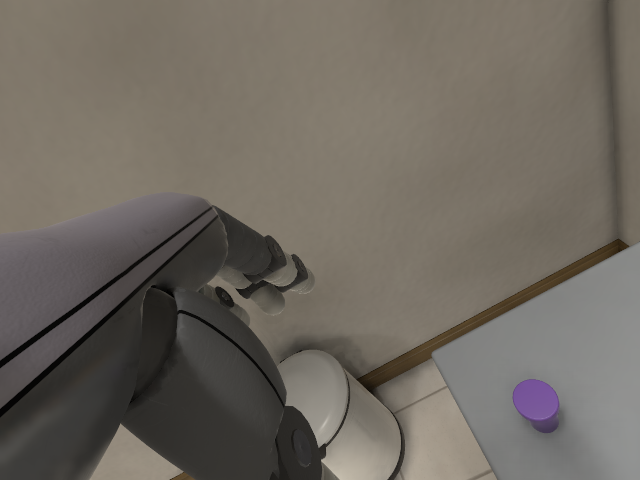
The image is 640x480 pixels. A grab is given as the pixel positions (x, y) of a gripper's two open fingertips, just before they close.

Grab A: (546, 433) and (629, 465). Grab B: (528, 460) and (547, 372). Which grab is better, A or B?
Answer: B

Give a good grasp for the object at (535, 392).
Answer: [[504, 423], [582, 407]]

